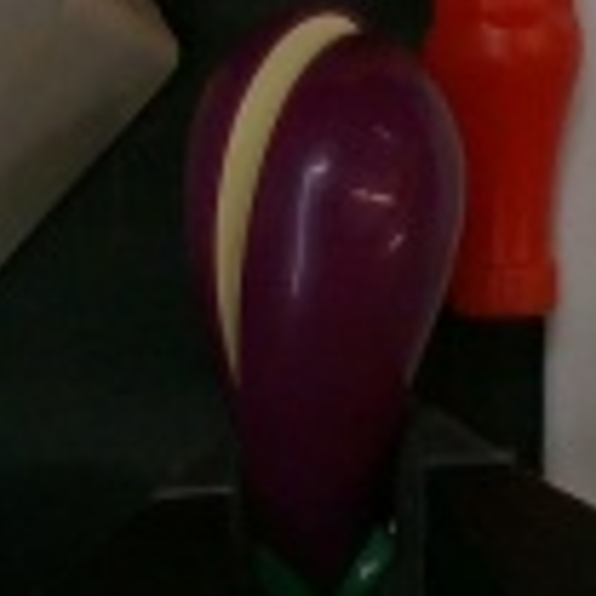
The spot at 83,134 is how far from the camera (metres)?
Answer: 0.186 m
please estimate depth for the spot at 2,117
Use metres.
Answer: 0.152 m
whether the spot at 535,20 is farther from the viewer than the spot at 71,547
Yes or no?
Answer: no
What depth would a depth sensor at the camera report for the spot at 117,381 (metres)?
Answer: 0.211 m
What's the camera's distance to the spot at 117,83 (metres)?
Answer: 0.181 m
